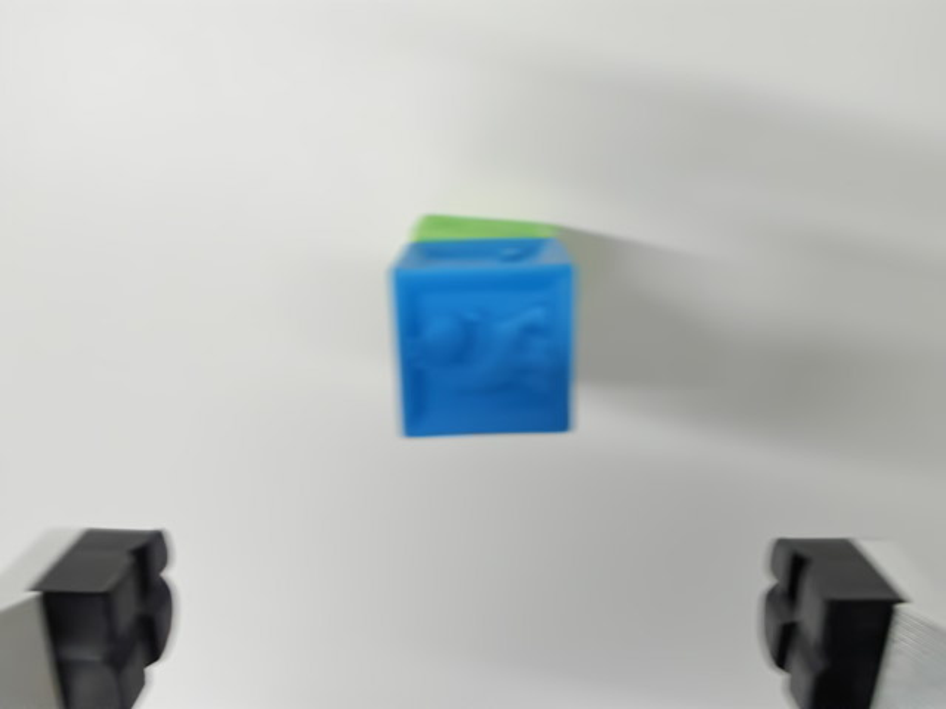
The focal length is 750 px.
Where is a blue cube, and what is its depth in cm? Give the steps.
Location: (484, 306)
Opposite edges: (398, 338), (571, 333)
Apparent span = √((571 - 398)² + (338 - 333)²) = 173 px
Physical span ≈ 5.1 cm
Depth = focal length · physical span / apparent span = 750 · 5.1 / 173 = 22.1 cm
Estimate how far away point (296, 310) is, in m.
0.319
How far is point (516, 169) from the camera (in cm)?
30.2
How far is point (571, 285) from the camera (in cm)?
21.5
